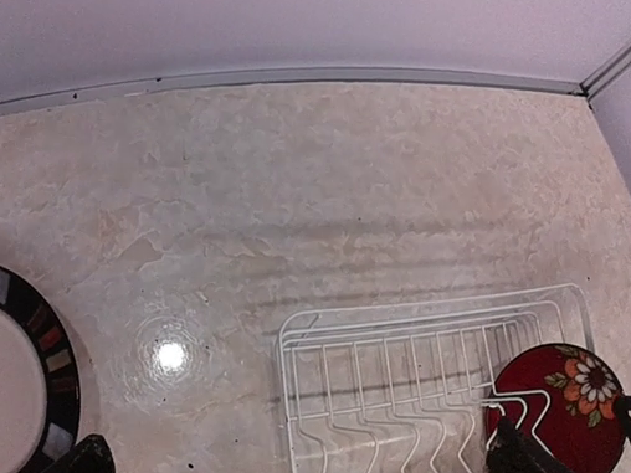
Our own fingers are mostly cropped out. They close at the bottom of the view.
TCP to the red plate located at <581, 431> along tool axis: 14.4 cm
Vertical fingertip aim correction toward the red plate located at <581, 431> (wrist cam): down
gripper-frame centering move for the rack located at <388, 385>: right 9.2 cm, down 22.0 cm
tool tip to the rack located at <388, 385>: 34.2 cm
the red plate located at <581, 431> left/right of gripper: right
